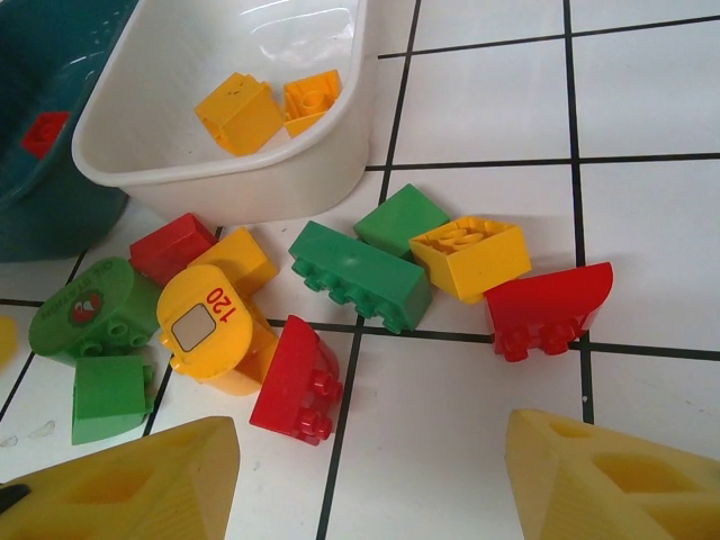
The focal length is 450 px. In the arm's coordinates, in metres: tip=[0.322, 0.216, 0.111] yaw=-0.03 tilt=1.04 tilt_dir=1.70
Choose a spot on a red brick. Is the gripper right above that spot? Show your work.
Red brick: pixel (295, 377)
Where the gripper would land: (434, 489)
Offset right in the picture: about -0.048 m
Offset up in the picture: about 0.040 m
Picture right, in the arm's axes = (cos(yaw), sin(yaw)) = (cos(-0.03), sin(-0.03)) = (1.000, -0.030)
Picture up, in the arm's axes = (-sin(yaw), cos(yaw)) = (0.030, 1.000)
Move = offset right * picture right + offset up * picture up = -0.048 * (1.000, -0.030) + 0.040 * (0.030, 1.000) = (-0.047, 0.041) m
Goal = tip + move = (0.322, 0.216) + (-0.047, 0.041) = (0.275, 0.257) m
Length of the move = sqrt((-0.047)^2 + 0.041^2) = 0.062 m
Lined up (within 0.02 m)? 0.062 >= 0.02, so no
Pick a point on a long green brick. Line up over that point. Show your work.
Long green brick: pixel (360, 273)
Where the gripper would land: (434, 489)
Offset right in the picture: about -0.019 m
Offset up in the picture: about 0.082 m
Picture right, in the arm's axes = (cos(yaw), sin(yaw)) = (cos(-0.03), sin(-0.03)) = (1.000, -0.030)
Picture up, in the arm's axes = (-sin(yaw), cos(yaw)) = (0.030, 1.000)
Move = offset right * picture right + offset up * picture up = -0.019 * (1.000, -0.030) + 0.082 * (0.030, 1.000) = (-0.017, 0.083) m
Goal = tip + move = (0.322, 0.216) + (-0.017, 0.083) = (0.305, 0.299) m
Length of the move = sqrt((-0.017)^2 + 0.083^2) = 0.085 m
Lined up already (within 0.02 m)? 0.085 >= 0.02, so no
